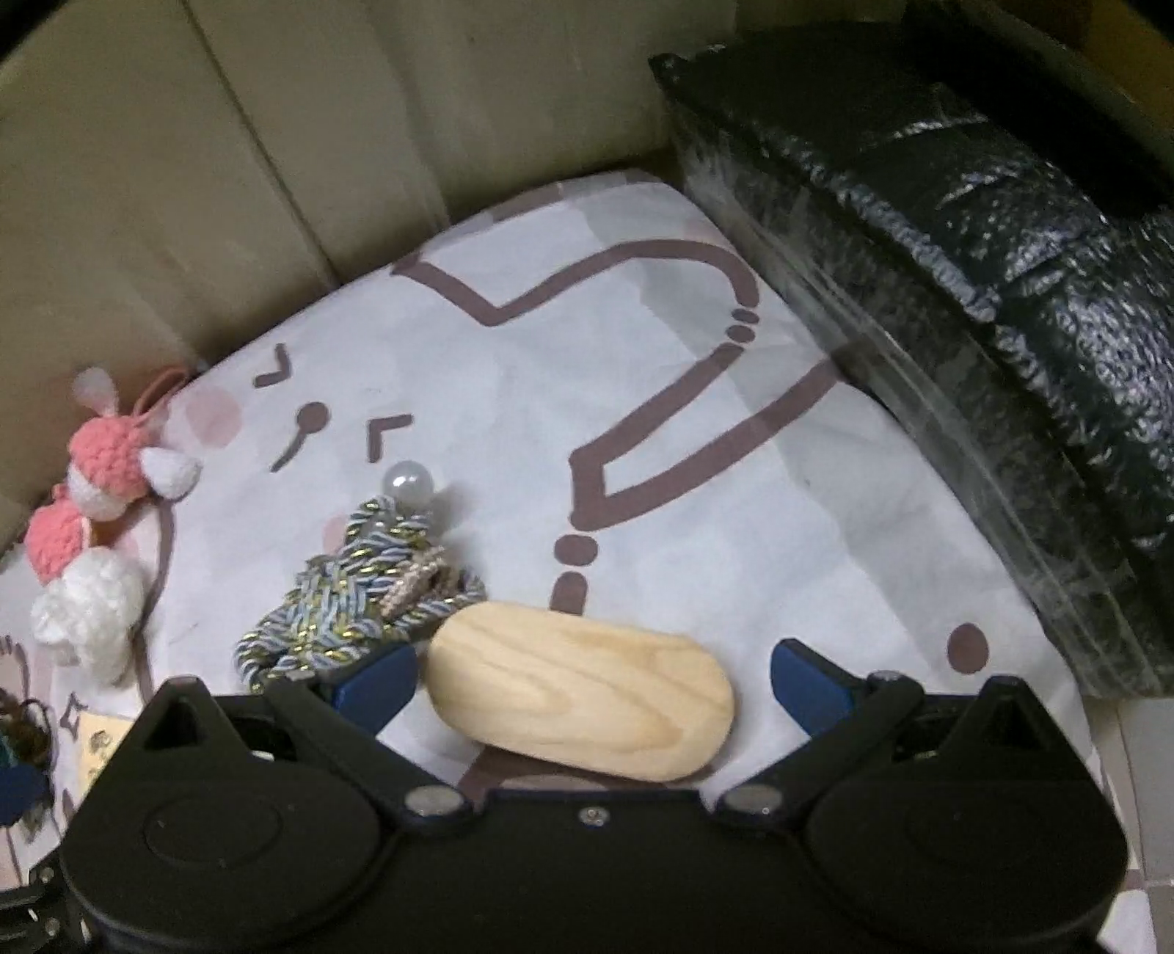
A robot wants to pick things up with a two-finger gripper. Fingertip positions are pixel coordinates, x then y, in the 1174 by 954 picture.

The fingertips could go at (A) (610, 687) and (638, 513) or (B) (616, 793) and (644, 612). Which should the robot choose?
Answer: B

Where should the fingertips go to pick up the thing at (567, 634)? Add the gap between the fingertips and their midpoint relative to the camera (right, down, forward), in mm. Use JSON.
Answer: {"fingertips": [[557, 792], [602, 593]], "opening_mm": 66, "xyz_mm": [-6, 57, 164]}

